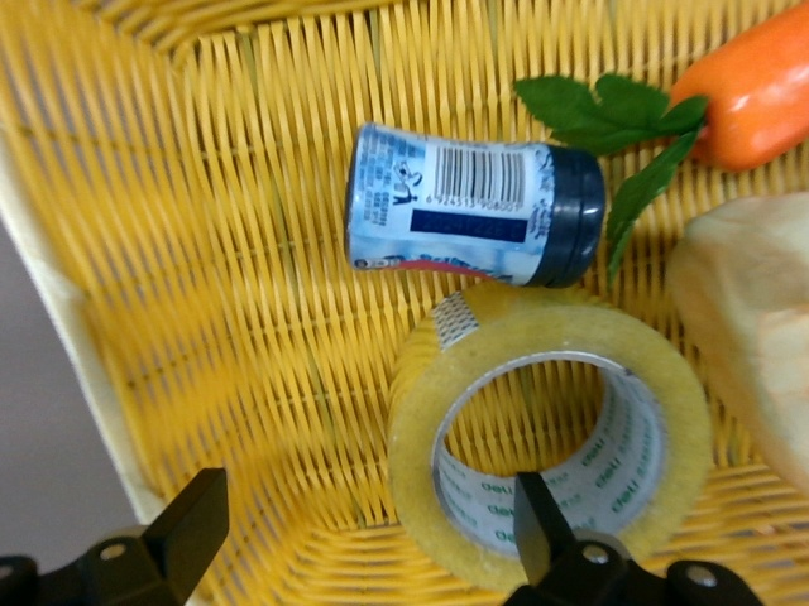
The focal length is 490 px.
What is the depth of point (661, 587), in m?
0.100
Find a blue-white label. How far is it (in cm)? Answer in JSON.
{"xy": [475, 221], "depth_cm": 14.8}
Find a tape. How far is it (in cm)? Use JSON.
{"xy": [551, 429], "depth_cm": 21.5}
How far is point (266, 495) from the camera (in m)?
0.209
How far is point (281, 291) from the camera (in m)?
0.196
